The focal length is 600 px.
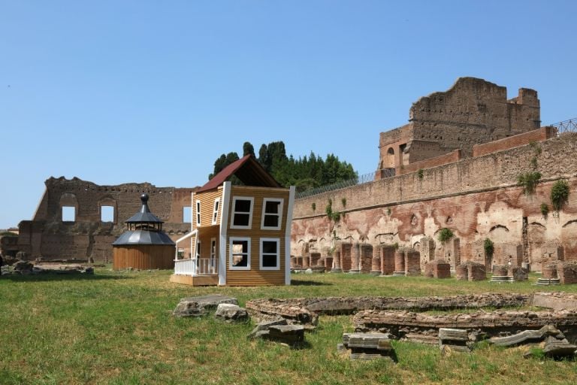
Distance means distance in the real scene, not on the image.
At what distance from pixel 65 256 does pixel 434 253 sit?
1488 inches

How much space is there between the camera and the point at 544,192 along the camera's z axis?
70.8ft

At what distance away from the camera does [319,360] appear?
7277mm

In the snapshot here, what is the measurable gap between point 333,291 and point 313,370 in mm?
9650

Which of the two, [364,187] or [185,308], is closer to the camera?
[185,308]

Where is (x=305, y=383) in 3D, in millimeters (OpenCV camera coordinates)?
(183, 2060, 6453)

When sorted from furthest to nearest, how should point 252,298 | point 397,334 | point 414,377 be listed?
1. point 252,298
2. point 397,334
3. point 414,377

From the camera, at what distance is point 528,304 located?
42.7 feet

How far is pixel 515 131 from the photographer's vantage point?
45562 millimetres

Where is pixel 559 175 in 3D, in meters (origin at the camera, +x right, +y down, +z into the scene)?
(9.53, -0.60, 21.00)

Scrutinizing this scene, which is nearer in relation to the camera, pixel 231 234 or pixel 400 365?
pixel 400 365

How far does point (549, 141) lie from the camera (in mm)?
21703

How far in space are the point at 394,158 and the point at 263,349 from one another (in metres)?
39.7

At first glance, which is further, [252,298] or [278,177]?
[278,177]

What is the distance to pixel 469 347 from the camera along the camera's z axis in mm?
8195

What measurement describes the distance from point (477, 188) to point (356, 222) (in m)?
11.4

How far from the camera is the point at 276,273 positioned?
19719 mm

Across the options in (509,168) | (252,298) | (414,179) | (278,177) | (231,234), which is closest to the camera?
(252,298)

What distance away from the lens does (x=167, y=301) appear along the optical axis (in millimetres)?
13289

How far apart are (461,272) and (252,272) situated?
7488 mm

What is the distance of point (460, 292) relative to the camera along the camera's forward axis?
1598cm

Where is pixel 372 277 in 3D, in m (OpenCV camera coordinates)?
(3.47, 3.50, 24.70)

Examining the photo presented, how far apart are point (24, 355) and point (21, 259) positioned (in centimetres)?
3808
